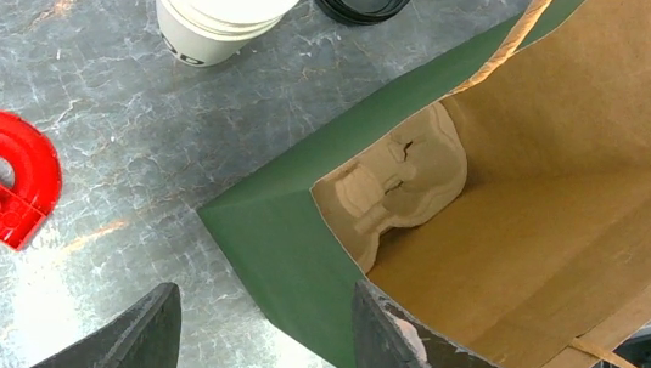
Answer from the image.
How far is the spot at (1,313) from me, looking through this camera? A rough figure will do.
The camera is 35 cm from the spot at (1,313).
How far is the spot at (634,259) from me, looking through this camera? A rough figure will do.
The camera is 24 cm from the spot at (634,259).
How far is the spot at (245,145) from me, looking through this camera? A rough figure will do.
The camera is 43 cm from the spot at (245,145).
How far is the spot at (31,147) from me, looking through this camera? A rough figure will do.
The camera is 36 cm from the spot at (31,147).
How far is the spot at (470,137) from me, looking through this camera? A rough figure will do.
The camera is 44 cm from the spot at (470,137).
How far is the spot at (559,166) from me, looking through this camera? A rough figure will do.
The camera is 36 cm from the spot at (559,166).
